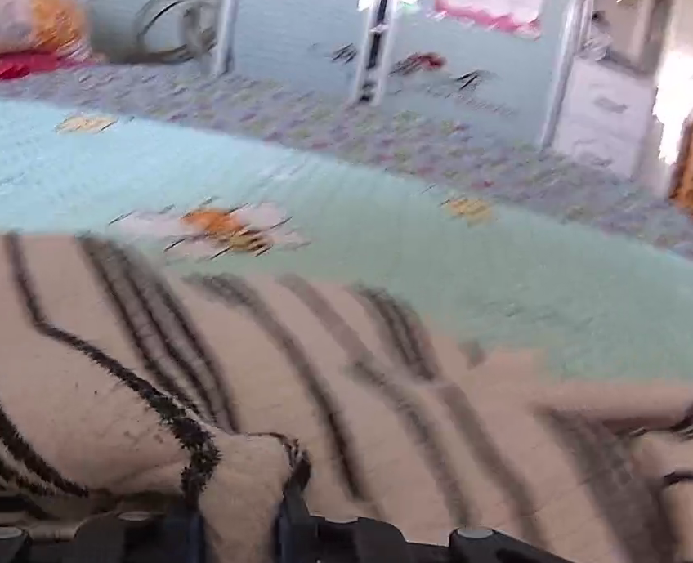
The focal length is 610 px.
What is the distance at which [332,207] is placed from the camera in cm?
69.2

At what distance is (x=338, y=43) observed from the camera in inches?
92.09

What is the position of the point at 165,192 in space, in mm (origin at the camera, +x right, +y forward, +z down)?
(-190, 626, -97)

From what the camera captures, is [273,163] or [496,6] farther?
[496,6]

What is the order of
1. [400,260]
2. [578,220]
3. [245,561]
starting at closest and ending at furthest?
1. [245,561]
2. [400,260]
3. [578,220]

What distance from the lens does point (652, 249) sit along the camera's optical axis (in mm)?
876

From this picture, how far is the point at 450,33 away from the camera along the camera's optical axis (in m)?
2.242

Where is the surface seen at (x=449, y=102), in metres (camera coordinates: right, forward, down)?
(0.422, 2.352, -0.714)

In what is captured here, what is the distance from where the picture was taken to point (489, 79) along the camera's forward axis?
2289 millimetres

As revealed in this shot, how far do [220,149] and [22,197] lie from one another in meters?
0.348

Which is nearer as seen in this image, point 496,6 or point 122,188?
point 122,188

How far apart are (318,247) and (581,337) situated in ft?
0.829

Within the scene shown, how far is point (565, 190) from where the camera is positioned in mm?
1138

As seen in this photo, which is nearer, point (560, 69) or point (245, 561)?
point (245, 561)

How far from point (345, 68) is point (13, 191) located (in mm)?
2008

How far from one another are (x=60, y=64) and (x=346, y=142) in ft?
2.944

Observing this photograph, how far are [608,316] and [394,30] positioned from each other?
1982mm

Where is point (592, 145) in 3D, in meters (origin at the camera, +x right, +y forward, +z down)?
(1.011, 2.303, -0.560)

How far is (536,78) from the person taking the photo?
2253mm

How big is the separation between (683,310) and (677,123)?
13.602ft

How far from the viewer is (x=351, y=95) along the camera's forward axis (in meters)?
2.409

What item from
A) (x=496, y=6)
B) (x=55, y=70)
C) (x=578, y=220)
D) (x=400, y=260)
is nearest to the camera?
(x=400, y=260)

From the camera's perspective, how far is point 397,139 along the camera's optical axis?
3.958 feet
